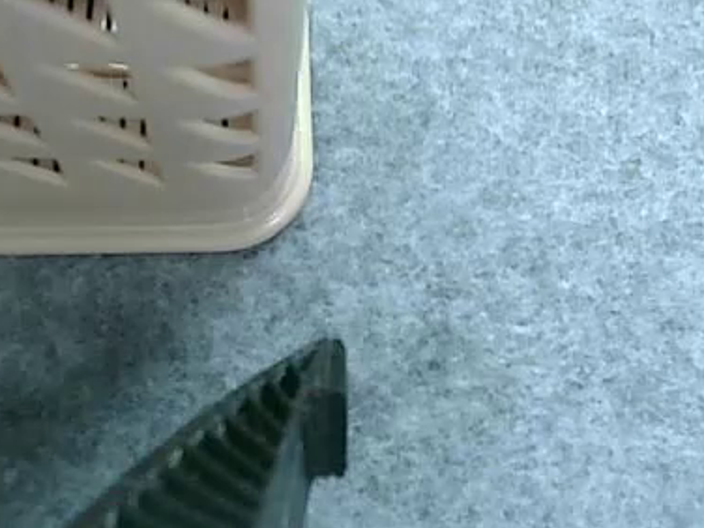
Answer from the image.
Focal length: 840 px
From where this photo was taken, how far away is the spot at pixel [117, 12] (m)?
Maybe 0.097 m.
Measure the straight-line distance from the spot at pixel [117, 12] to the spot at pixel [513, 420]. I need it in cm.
The distance is about 11.0 cm.
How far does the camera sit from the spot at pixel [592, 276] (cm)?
It's about 17.8 cm away.
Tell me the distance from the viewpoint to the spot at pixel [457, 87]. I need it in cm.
Close to 18.8 cm.
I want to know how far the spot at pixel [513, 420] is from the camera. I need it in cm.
Depth: 16.8 cm.
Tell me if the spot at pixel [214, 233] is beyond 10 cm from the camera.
Yep
